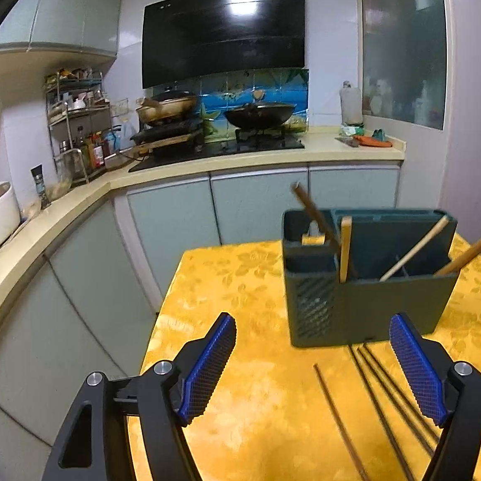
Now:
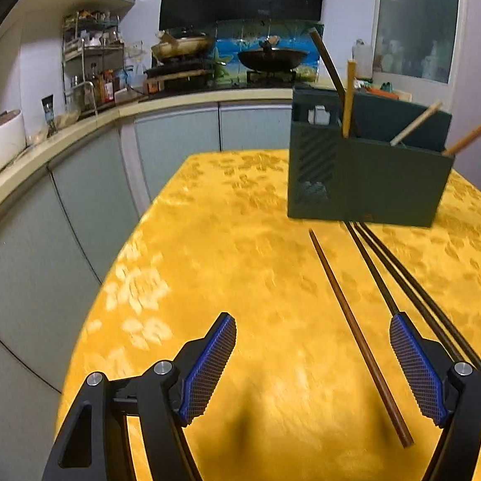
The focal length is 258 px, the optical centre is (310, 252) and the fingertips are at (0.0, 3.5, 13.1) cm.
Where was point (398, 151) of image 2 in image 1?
[397, 284]
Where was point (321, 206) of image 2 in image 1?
[324, 337]
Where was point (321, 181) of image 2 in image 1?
[321, 320]
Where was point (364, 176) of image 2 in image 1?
[365, 311]
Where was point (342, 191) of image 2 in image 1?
[343, 325]
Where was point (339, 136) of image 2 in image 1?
[336, 281]
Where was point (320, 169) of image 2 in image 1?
[319, 311]
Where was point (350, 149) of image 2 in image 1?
[348, 291]
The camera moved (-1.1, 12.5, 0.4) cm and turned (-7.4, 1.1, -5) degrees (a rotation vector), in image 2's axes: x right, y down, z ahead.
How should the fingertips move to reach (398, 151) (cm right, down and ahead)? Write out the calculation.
Same point in image 1: (397, 284)
Lens distortion: too large to triangulate
Depth by eye ≈ 26.8 cm
Right of the camera ≈ 10.1 cm
Down from the camera ≈ -11.6 cm
Offset = (right, down, depth) - fingertips = (10.1, -11.6, 26.8) - (0.0, 3.5, 13.1) = (10.1, -15.1, 13.7) cm
Between the fingers? no
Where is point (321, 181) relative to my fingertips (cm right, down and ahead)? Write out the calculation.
Same point in image 1: (321, 320)
Lens distortion: small
Corrected for the turn = (321, 320) rotated by (7.4, -1.1, 5) degrees = (311, 286)
Parallax in y = 286 - 181 = 105 px
Pixels from centre = 286 - 252 = 34 px
Depth = (focal length × move down - pixels from centre × move ahead) / parallax = (258 × 12.5 - 34 × 0.4) / 105 = (3225 - 13.6) / 105 = 3211.4 / 105 = 30.6 cm
Right of the camera ≈ 1.3 cm
Down from the camera ≈ -8.6 cm
Offset = (right, down, depth) - fingertips = (1.3, -8.6, 30.6) - (0.0, 3.5, 13.1) = (1.3, -12.1, 17.5) cm
Between the fingers? no
